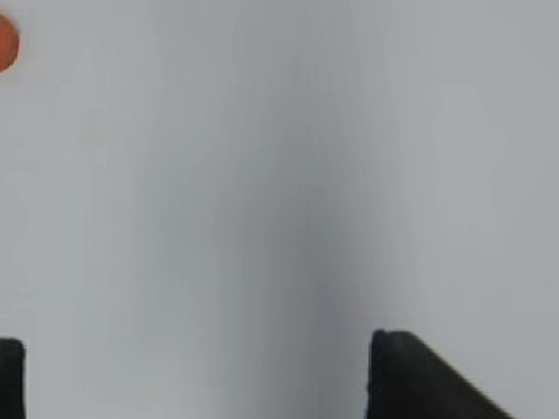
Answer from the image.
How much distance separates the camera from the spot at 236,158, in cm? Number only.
38.9
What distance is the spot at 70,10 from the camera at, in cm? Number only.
39.3
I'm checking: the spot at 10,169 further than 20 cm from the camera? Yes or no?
Yes
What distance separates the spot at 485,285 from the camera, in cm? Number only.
39.1
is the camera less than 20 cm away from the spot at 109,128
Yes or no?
No
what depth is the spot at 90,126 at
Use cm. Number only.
38.3
